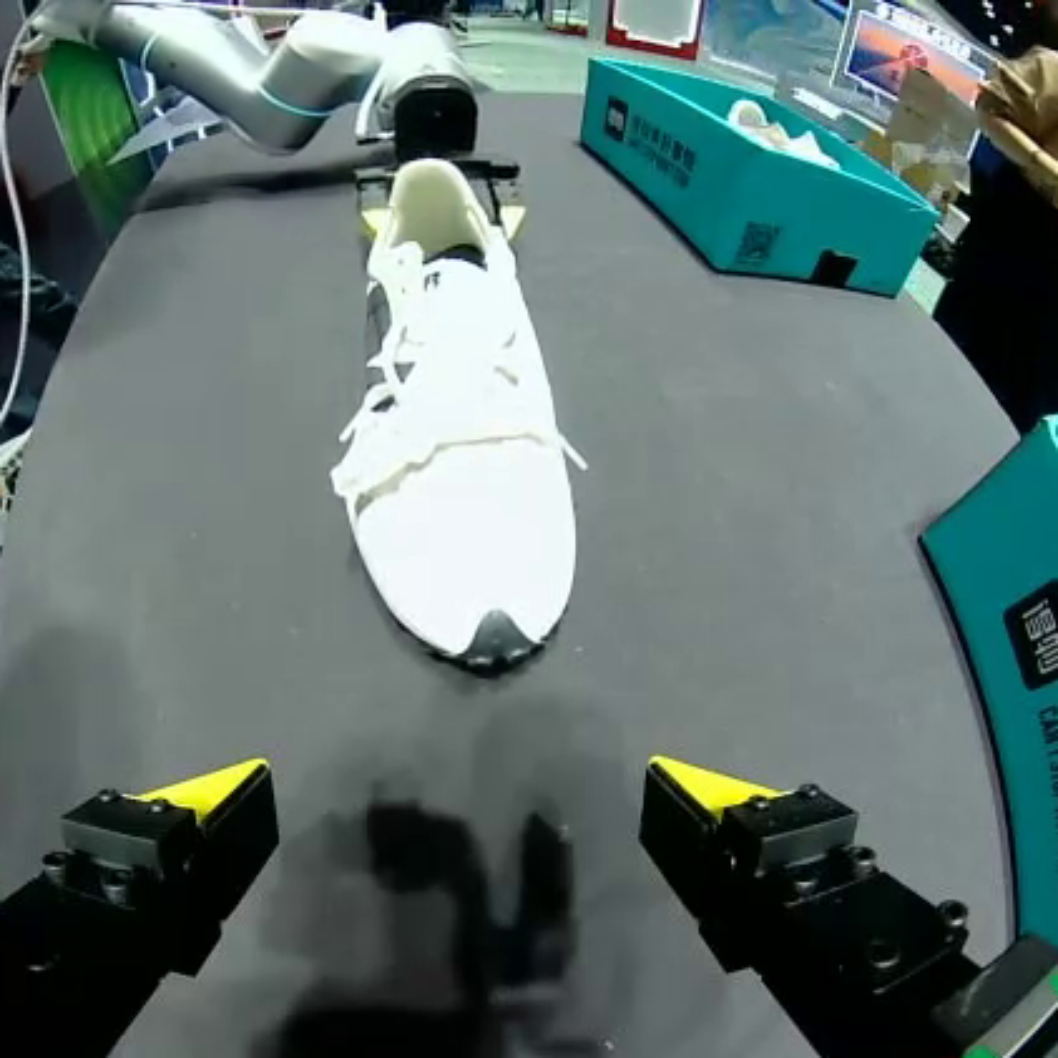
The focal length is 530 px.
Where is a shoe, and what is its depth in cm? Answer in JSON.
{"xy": [453, 451], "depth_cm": 21.4}
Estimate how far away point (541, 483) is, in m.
0.21
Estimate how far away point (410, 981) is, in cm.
18.1
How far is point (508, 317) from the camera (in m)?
0.23
